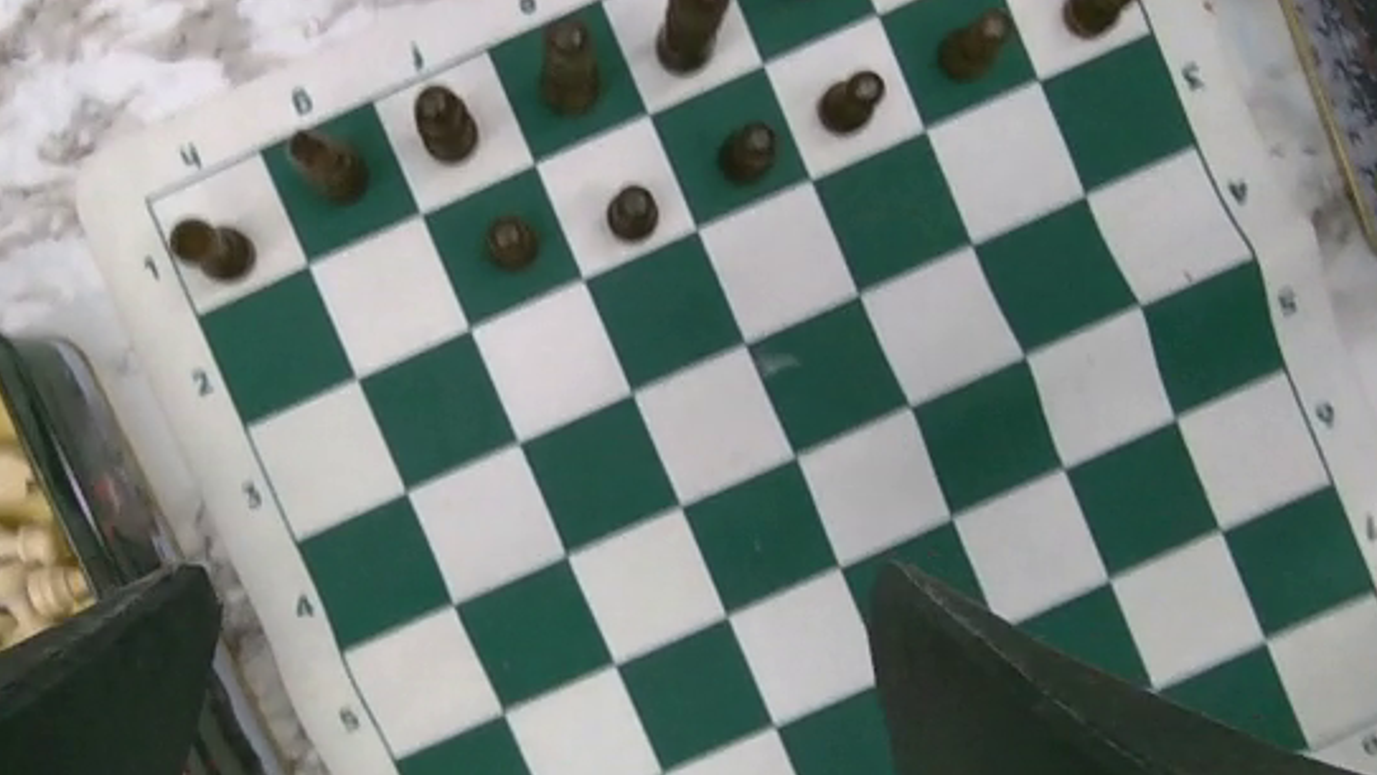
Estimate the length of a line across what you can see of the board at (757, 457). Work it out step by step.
Actual size ~ 33.4 cm
Opposite edges: (283, 665), (1302, 219)
Apparent size = sqrt((1302 - 283)**2 + (665 - 219)**2) = 1112 px
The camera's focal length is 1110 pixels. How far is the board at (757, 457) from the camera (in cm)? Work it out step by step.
Depth = focal length * actual size / apparent size = 1110 * 33.4 / 1112 = 33.3 cm
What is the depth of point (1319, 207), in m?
0.33
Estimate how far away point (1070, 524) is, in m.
0.33
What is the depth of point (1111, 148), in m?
0.33
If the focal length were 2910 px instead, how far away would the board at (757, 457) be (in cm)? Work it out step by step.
Depth = focal length * actual size / apparent size = 2910 * 33.4 / 1112 = 87.4 cm
